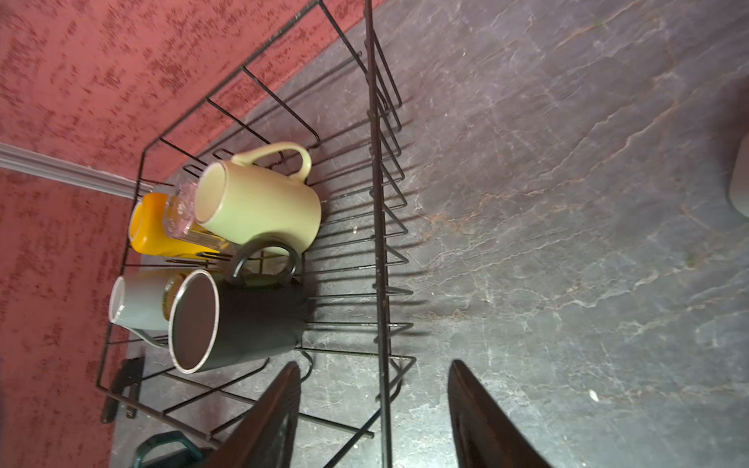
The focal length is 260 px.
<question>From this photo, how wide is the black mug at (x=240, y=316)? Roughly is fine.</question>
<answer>around 8 cm</answer>
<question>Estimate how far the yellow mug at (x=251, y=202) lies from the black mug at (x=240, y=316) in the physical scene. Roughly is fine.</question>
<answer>around 9 cm</answer>
